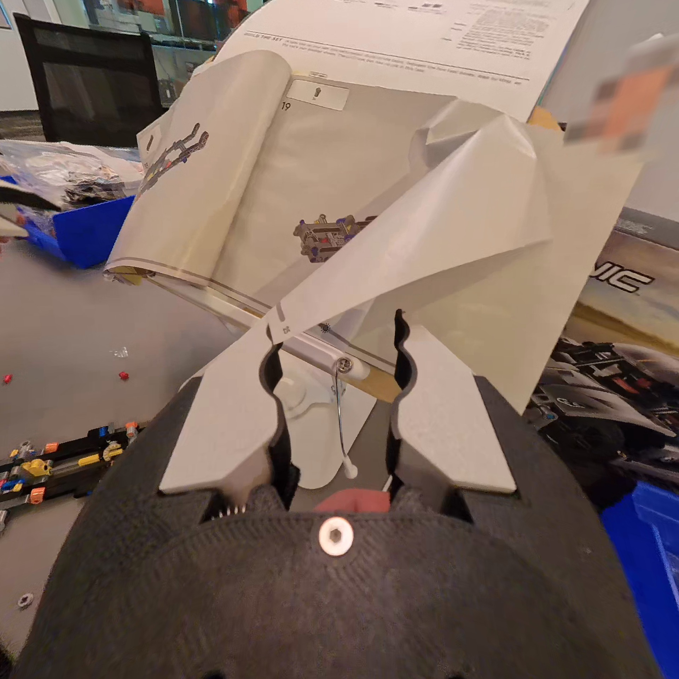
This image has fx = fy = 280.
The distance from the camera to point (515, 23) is twenty-four centimetres.
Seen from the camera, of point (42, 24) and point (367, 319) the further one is point (42, 24).
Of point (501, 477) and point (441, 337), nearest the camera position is point (501, 477).
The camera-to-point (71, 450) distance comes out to twenty-nine centimetres.
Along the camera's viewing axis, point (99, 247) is fifty-two centimetres out.
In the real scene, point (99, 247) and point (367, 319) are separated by fifty-eight centimetres, point to point.
